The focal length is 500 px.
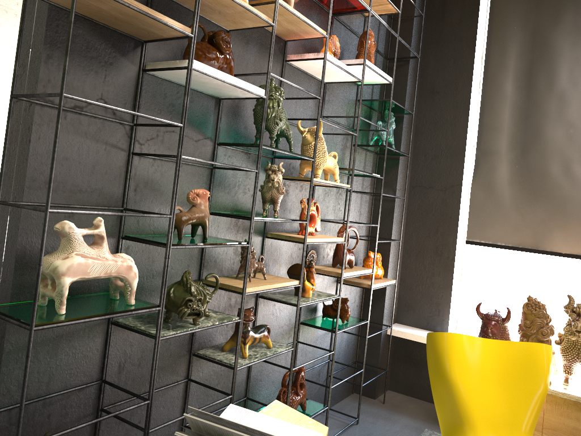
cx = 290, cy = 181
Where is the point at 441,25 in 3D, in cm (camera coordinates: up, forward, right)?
(133, 426, 128)

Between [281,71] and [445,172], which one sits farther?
[445,172]

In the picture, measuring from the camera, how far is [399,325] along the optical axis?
4181mm

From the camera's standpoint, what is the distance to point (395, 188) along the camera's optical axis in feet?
13.2

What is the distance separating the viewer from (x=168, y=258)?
6.05 feet

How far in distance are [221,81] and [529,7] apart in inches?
118

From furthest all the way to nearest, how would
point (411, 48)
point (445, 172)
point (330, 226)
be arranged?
point (445, 172), point (411, 48), point (330, 226)

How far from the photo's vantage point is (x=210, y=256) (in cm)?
245

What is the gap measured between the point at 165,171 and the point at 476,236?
274cm

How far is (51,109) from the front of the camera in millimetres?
1705

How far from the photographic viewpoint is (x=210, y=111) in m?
2.38

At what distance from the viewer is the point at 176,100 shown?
219cm

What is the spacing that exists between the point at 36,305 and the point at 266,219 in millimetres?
1144

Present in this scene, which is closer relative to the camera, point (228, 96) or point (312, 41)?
point (228, 96)

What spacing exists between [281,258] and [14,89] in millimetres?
1790

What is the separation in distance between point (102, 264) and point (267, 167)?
3.28 feet

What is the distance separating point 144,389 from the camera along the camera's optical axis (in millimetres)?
2152

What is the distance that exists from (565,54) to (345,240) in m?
2.23

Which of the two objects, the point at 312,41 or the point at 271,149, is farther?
the point at 312,41

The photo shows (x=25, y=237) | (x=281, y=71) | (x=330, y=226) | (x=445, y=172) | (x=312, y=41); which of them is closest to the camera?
(x=25, y=237)

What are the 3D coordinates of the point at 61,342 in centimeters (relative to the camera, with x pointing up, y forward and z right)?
(-58, 180, -82)

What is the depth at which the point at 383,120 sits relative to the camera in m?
3.89

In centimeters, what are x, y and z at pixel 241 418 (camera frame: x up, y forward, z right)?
(-91, 193, -19)
